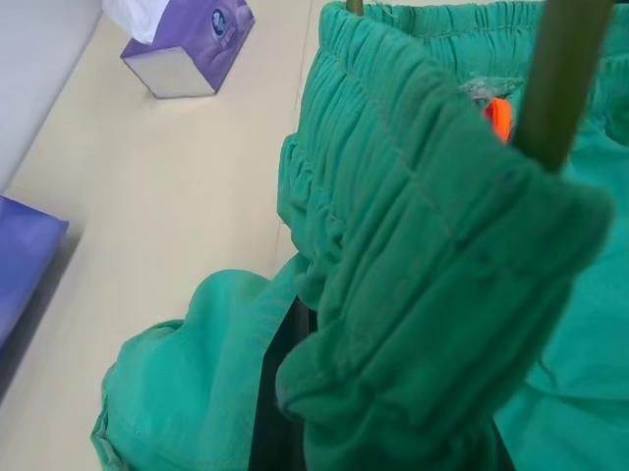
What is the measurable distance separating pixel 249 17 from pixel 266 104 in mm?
151

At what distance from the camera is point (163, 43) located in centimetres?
37.3

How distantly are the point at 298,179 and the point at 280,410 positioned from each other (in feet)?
0.166

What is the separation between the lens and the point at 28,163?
19.39 inches

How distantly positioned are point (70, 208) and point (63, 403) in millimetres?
210

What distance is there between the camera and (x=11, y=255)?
0.315 metres

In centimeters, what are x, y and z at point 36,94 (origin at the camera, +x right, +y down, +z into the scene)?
(-38.0, -19.7, 52.2)

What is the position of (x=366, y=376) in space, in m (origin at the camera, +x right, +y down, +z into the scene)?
(0.008, 0.021, 0.059)

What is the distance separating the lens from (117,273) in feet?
1.091

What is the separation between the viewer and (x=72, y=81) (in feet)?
1.858

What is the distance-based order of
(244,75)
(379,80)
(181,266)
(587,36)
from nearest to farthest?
(587,36), (379,80), (181,266), (244,75)

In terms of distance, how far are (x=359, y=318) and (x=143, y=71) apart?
0.444 meters

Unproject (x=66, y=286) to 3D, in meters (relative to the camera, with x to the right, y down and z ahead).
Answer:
(-0.226, 0.044, 0.349)

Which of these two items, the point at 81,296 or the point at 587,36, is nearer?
the point at 587,36

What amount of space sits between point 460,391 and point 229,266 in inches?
9.82

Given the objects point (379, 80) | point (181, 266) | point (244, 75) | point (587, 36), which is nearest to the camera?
point (587, 36)

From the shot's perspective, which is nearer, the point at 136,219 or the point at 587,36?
the point at 587,36

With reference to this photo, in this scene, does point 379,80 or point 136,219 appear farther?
point 136,219

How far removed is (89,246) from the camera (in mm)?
364

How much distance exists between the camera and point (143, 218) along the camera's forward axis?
0.355 m

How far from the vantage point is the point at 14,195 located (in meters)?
0.464

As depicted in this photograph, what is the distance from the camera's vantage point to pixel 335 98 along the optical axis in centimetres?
8.2

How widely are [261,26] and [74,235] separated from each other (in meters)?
0.308
